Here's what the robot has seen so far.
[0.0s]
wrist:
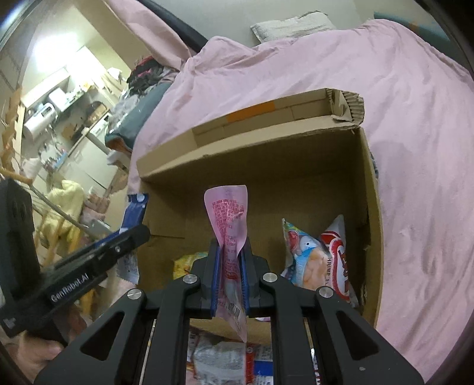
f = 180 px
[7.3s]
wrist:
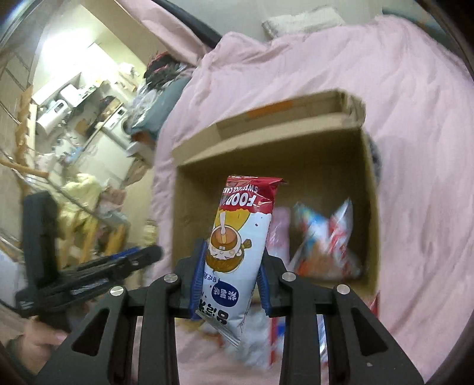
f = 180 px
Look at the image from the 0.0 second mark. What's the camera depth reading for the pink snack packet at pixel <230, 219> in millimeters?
111
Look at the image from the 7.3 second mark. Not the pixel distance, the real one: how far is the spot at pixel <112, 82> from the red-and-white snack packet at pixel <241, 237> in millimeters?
3243
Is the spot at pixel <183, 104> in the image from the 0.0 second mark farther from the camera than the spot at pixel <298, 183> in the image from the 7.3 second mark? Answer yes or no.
Yes.
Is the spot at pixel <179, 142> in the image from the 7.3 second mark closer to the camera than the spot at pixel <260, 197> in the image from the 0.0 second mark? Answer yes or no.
No.
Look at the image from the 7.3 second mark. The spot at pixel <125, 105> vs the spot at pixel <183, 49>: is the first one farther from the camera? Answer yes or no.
Yes.
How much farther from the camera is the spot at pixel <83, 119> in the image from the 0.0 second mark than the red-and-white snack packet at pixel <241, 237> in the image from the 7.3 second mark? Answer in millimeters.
1931
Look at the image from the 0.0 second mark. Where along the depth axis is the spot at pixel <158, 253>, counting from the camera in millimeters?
251
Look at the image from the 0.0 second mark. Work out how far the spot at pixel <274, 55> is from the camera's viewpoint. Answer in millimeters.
647
